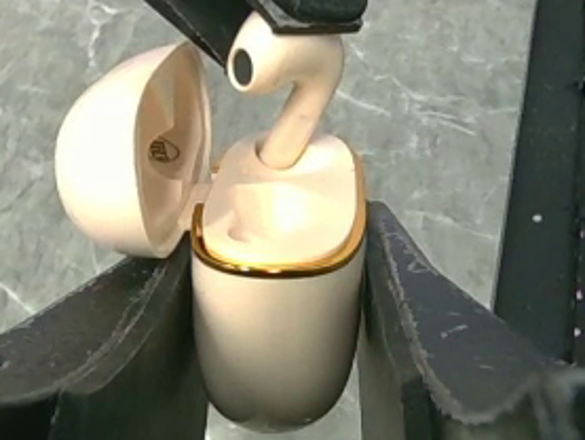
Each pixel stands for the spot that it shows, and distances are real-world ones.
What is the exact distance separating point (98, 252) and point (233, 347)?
0.388m

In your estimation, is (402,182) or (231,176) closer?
(231,176)

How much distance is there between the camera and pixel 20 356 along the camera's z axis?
3.24 inches

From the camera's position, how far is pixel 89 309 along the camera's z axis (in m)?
0.096

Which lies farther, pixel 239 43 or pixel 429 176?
pixel 429 176

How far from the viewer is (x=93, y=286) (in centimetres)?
10.3

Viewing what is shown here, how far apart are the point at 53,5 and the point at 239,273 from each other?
61.5cm

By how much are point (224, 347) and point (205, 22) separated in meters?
0.052

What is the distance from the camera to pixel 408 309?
0.310 feet

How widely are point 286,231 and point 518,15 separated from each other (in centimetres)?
48.1

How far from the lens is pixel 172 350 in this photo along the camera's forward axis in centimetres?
10.3

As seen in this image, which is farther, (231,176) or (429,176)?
(429,176)

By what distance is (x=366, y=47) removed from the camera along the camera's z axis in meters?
0.551

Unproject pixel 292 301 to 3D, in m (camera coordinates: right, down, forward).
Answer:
(0.000, 0.009, 0.101)

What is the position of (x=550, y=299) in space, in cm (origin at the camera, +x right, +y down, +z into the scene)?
(12.8, 3.9, 41.1)

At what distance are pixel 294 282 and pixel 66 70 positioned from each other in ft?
1.757

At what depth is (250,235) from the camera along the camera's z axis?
107 mm

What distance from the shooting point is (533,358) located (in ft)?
0.268

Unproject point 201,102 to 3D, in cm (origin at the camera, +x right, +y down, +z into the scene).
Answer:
(-1.3, -1.8, 12.2)

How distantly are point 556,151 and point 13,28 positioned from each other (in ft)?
1.403

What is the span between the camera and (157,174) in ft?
0.344
